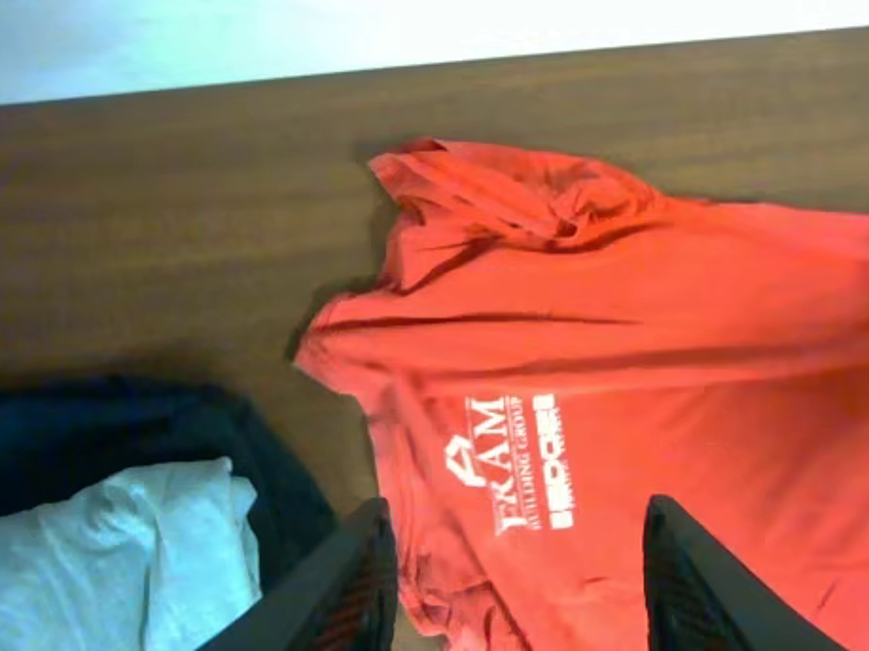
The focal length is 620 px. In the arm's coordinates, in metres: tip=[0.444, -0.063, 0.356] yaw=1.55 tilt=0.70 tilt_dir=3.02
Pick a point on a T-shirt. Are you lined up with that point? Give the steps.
T-shirt: pixel (798, 368)
Where the gripper would land, going straight down: (480, 473)
Error right in the picture ≈ 0.249 m
Error up in the picture ≈ 0.084 m
Picture right, in the arm's axes = (cos(yaw), sin(yaw)) = (cos(1.55), sin(1.55)) = (0.021, 1.000)
Picture up, in the arm's axes = (-sin(yaw), cos(yaw)) = (-1.000, 0.021)
Move = error right × picture right + error up × picture up = 0.249 × (0.021, 1.000) + 0.084 × (-1.000, 0.021) = (-0.079, 0.251) m
Target = tip + move = (0.444, -0.063) + (-0.079, 0.251) = (0.365, 0.188) m
Distance to move = √((-0.079)² + 0.251²) = 0.263 m
Lined up (within 0.02 m)? 0.263 ≥ 0.02, so no
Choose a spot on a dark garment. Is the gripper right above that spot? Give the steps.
Dark garment: pixel (19, 449)
Where the gripper would land, going straight down: (480, 473)
Error right in the picture ≈ -0.298 m
Error up in the picture ≈ 0.012 m
Picture right, in the arm's axes = (cos(yaw), sin(yaw)) = (cos(1.55), sin(1.55)) = (0.021, 1.000)
Picture up, in the arm's axes = (-sin(yaw), cos(yaw)) = (-1.000, 0.021)
Move = error right × picture right + error up × picture up = -0.298 × (0.021, 1.000) + 0.012 × (-1.000, 0.021) = (-0.018, -0.298) m
Target = tip + move = (0.444, -0.063) + (-0.018, -0.298) = (0.426, -0.361) m
Distance to move = √((-0.018)² + (-0.298)²) = 0.299 m
Lined up (within 0.02 m)? 0.299 ≥ 0.02, so no
